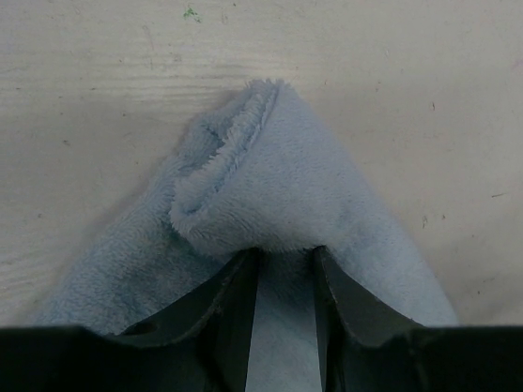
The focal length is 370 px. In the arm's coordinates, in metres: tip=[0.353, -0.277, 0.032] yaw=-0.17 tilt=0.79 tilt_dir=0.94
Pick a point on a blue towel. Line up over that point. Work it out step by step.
Blue towel: pixel (258, 175)
Spot straight below the gripper: (285, 250)
Offset right in the image ≈ -0.012 m
Offset up in the image ≈ 0.031 m
Image right, in the arm's axes = (cos(yaw), sin(yaw)) = (cos(-0.17), sin(-0.17)) = (0.986, -0.169)
Image up, in the arm's axes = (-sin(yaw), cos(yaw)) = (0.169, 0.986)
Move = offset right × image right + offset up × image up = -0.012 × (0.986, -0.169) + 0.031 × (0.169, 0.986) = (-0.007, 0.033) m
Target = tip + move = (0.353, -0.277) + (-0.007, 0.033) = (0.346, -0.244) m
Distance to move = √((-0.007)² + 0.033²) = 0.034 m
Lined up to begin with (within 0.02 m)? 0.034 ≥ 0.02, so no
